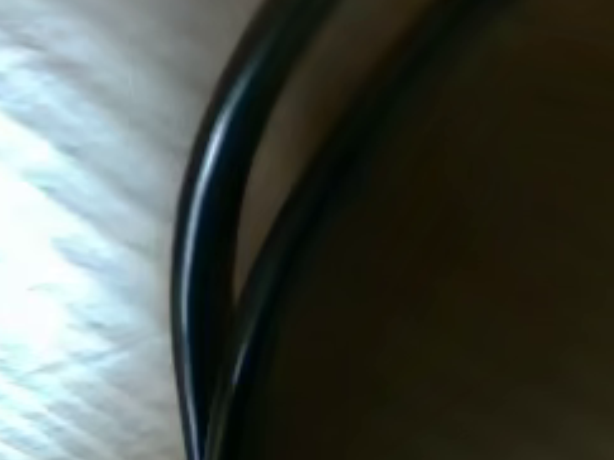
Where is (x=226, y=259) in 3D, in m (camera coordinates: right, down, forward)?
(-0.008, 0.003, 0.078)

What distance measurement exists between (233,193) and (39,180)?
0.019 m

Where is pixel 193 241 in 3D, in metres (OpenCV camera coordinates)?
(-0.011, 0.001, 0.077)

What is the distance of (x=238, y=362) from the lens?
8.2cm

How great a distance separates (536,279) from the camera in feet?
0.268

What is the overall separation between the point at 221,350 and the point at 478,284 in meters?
0.026

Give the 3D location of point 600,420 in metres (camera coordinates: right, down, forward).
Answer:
(0.030, 0.020, 0.088)

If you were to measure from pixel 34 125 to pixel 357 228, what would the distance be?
32 millimetres

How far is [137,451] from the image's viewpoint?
9.0 centimetres

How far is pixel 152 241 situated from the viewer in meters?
0.080

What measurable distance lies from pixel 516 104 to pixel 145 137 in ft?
0.108

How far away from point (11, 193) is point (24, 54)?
14 millimetres

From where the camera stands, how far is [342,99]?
0.074 m

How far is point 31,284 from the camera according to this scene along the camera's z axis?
0.082 meters

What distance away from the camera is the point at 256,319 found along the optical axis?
81mm

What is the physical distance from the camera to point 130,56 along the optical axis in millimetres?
73

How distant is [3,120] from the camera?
75 millimetres
